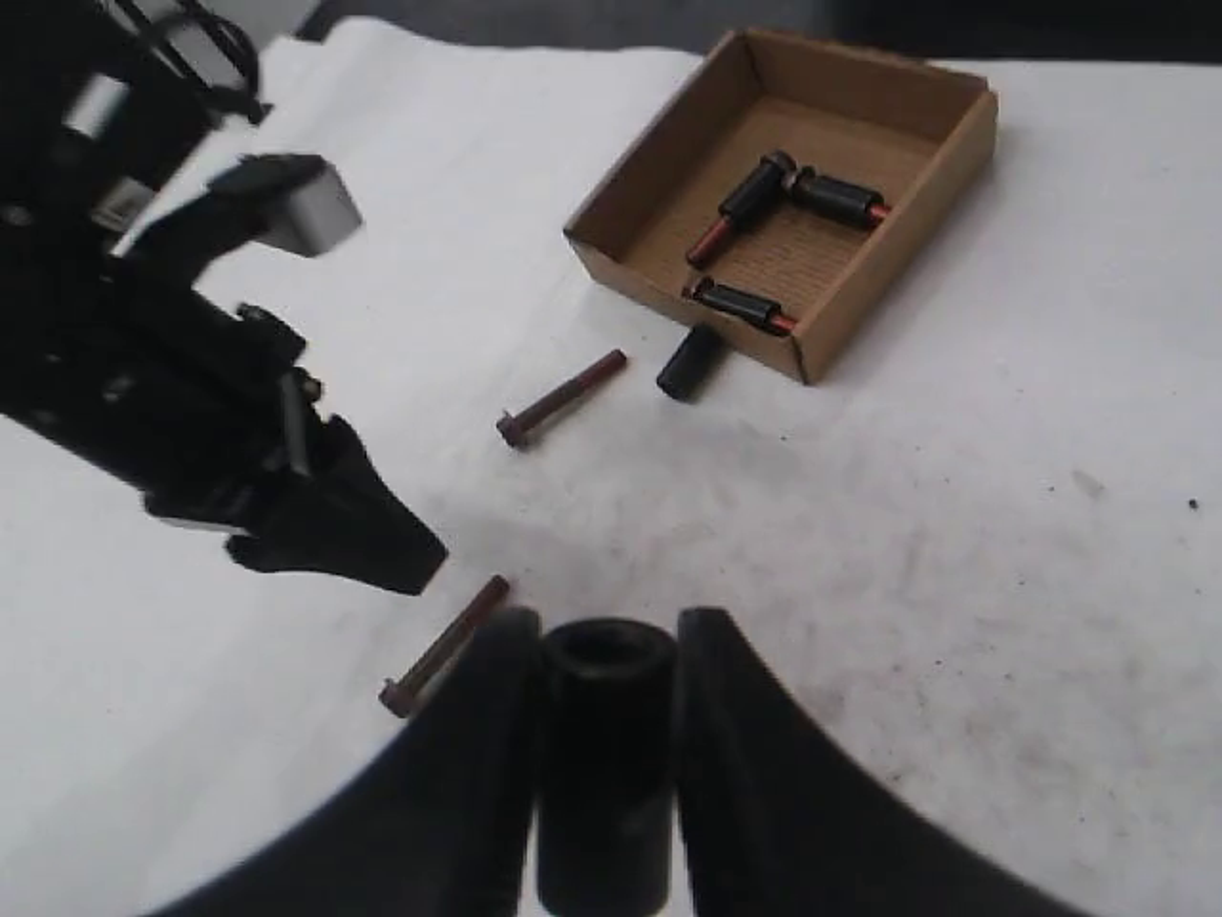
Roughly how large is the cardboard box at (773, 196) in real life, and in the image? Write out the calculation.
Actual span ≈ 16.9 cm
Endpoints: (679, 319), (884, 53)
Apparent span = √((884 - 679)² + (319 - 53)²) = 336 px
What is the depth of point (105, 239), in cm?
27.3
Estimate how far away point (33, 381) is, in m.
0.26
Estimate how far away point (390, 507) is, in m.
0.33
